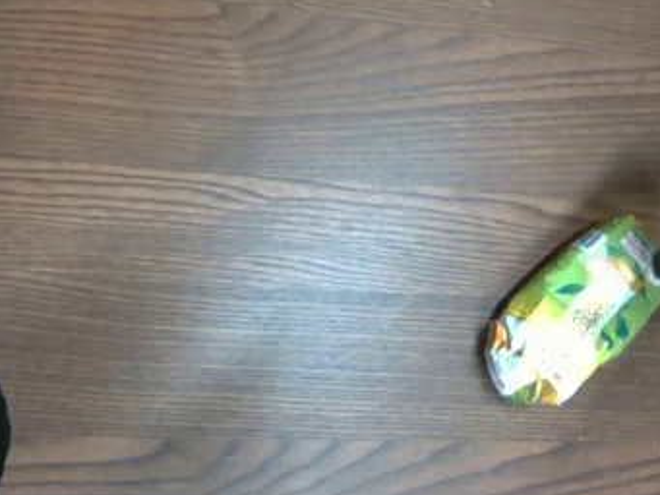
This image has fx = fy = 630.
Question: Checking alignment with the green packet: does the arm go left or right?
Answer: Right for the green packet.

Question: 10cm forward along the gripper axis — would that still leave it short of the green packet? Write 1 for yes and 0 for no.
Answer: 1

